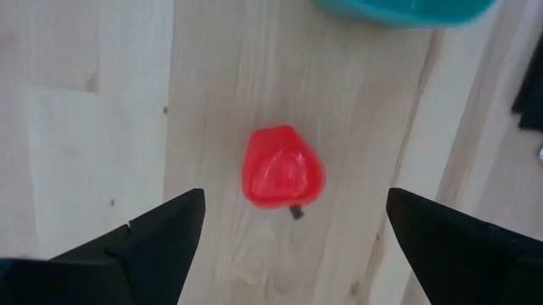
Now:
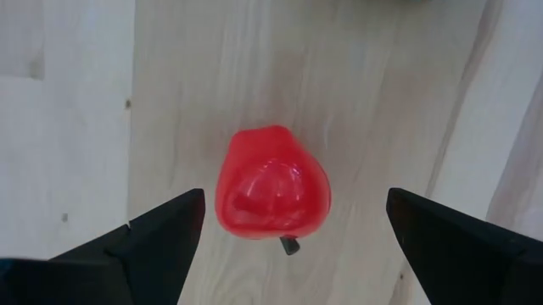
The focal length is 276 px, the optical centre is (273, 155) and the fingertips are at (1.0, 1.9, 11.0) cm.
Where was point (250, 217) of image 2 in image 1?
[268, 192]
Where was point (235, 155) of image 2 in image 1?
[254, 148]
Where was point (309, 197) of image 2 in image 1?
[311, 176]
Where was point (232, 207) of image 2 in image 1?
[255, 185]
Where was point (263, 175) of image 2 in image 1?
[276, 162]
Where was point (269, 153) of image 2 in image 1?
[280, 146]
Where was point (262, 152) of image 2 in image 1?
[275, 145]
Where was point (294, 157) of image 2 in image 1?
[299, 148]
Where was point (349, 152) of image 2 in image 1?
[336, 145]
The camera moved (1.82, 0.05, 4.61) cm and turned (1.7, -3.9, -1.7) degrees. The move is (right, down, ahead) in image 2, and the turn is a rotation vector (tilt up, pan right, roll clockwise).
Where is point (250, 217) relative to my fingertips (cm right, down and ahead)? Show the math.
Same point in image 1: (268, 192)
Lens distortion: small
Without the rotation = (268, 192) rotated by (-1.7, 3.9, 1.7) degrees = (286, 201)
Disparity in x = 286 - 250 = 36 px
Pixels from centre = 286 - 273 = 13 px
Depth = (focal length · move right - pixels from centre · move ahead) / disparity = (276 · 1.82 - 13 · 4.61) / 36 = (502.32 - 59.93) / 36 = 442.39 / 36 = 12.3 cm
Right of the camera = (x - centre x) · depth / focal length = (250 - 273) · 12.3 / 276 = -1.0 cm
Down from the camera = (y - centre y) · depth / focal length = (217 - 155) · 12.3 / 276 = 2.8 cm
From the fingertips = (right, down, depth) - fingertips = (-1.0, 2.8, 12.3) - (1.0, 1.9, 11.0) = (-2.0, 0.9, 1.3) cm
If I closed now, would that point be between the fingertips? maybe
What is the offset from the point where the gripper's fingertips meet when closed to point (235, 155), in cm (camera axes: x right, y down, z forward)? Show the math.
Same point in image 1: (254, 148)
Lens distortion: small
Without the rotation = (254, 148) rotated by (-1.7, 3.9, 1.7) degrees = (273, 156)
Disparity in x = 273 - 235 = 38 px
Pixels from centre = 273 - 273 = 0 px
Depth = (focal length · move right - pixels from centre · move ahead) / disparity = (276 · 1.82 - 0 · 4.61) / 38 = (502.32 - 0) / 38 = 502.32 / 38 = 13.2 cm
Right of the camera = (x - centre x) · depth / focal length = (235 - 273) · 13.2 / 276 = -1.8 cm
Down from the camera = (y - centre y) · depth / focal length = (155 - 155) · 13.2 / 276 = 0.0 cm
From the fingertips = (right, down, depth) - fingertips = (-1.8, 0.0, 13.2) - (1.0, 1.9, 11.0) = (-2.8, -1.9, 2.2) cm
If I closed now, would that point be between the fingertips? no
